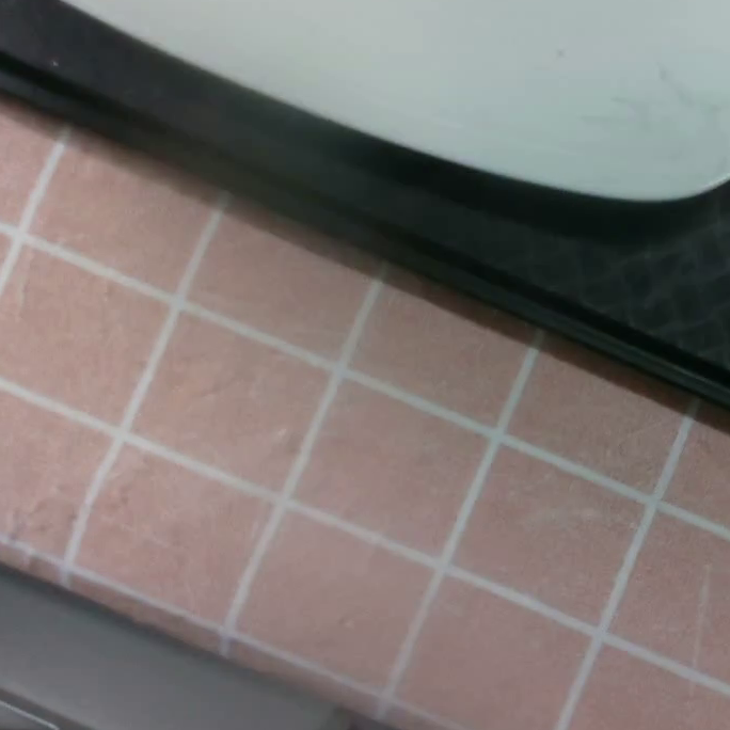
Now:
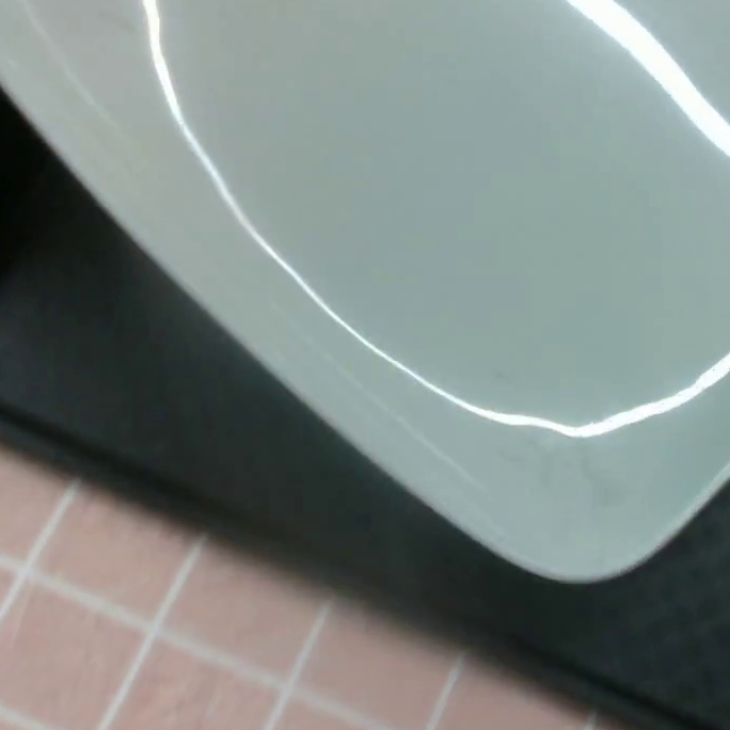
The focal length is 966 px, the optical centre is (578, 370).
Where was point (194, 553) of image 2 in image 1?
[216, 217]
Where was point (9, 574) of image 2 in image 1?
[3, 239]
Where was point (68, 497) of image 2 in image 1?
[59, 150]
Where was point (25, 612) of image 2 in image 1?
[28, 282]
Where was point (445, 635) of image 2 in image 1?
[518, 313]
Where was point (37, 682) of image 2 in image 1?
[54, 361]
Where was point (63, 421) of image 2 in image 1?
[38, 50]
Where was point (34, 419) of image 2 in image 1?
[4, 50]
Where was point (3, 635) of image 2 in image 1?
[7, 308]
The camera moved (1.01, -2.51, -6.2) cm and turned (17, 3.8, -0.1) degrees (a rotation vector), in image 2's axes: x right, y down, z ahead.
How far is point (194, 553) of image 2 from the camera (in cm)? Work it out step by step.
Match in image 1: (216, 217)
Lens distortion: small
Corrected for the turn = (216, 217) rotated by (-17, -3.8, 0.1) degrees = (142, 505)
Parallax in x = 142 - 194 = -52 px
Pixels from centre = 142 - 578 = -436 px
Depth = (focal length * move right - pixels from centre * move ahead) / parallax = (966 * 1.01 - (-436) * (-6.2)) / (-52) = (975.66 - 2703.2) / (-52) = -1727.54 / (-52) = 33.2 cm
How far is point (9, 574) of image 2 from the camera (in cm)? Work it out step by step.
Match in image 1: (3, 239)
Lens distortion: small
Corrected for the turn = (3, 239) rotated by (-17, -3.8, 0.1) degrees = (-90, 527)
Parallax in x = -90 - 9 = -99 px
Pixels from centre = -90 - 578 = -668 px
Depth = (focal length * move right - pixels from centre * move ahead) / parallax = (966 * 1.01 - (-668) * (-6.2)) / (-99) = (975.66 - 4141.6) / (-99) = -3165.94 / (-99) = 32.0 cm
